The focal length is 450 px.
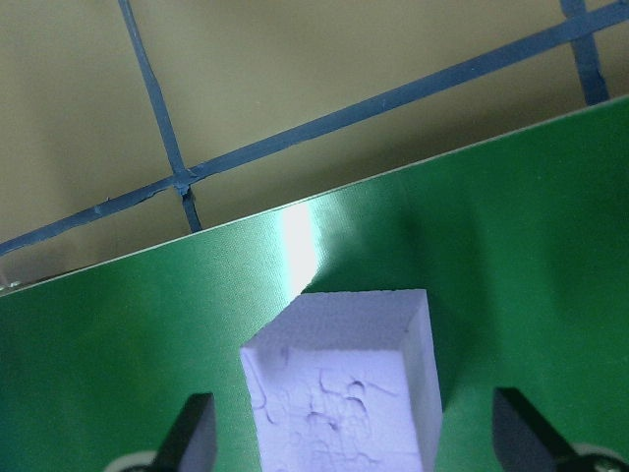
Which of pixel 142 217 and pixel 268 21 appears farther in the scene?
pixel 142 217

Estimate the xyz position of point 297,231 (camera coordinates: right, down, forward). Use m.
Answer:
(-0.010, -0.002, 0.204)

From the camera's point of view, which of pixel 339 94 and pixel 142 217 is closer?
pixel 339 94

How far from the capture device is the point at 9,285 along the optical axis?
37.8 cm

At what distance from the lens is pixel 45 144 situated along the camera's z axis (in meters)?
0.340

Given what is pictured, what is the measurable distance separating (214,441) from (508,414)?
9.1 cm

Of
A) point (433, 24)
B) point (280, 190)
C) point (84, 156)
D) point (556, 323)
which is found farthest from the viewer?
point (84, 156)

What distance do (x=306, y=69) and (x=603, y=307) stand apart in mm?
194

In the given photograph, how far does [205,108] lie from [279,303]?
0.484ft

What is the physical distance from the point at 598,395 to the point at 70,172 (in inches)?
13.82

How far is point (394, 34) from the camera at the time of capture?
0.246m

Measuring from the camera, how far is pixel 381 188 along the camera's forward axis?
0.189 meters

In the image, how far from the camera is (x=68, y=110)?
1.076ft

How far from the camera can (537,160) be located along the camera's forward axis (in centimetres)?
16.9

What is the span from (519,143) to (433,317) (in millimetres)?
77

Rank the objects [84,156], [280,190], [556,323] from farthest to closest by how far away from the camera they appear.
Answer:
[84,156] → [280,190] → [556,323]

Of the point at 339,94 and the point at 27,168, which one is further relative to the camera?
the point at 27,168

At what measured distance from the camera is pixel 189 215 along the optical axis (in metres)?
0.307

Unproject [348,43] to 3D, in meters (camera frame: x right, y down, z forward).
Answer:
(0.017, -0.108, 0.255)

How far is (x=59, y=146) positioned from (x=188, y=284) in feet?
0.621

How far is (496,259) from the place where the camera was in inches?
7.07

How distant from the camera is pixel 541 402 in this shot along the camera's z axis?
0.184 metres

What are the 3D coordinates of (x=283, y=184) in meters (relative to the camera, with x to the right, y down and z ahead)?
(-0.022, -0.032, 0.282)
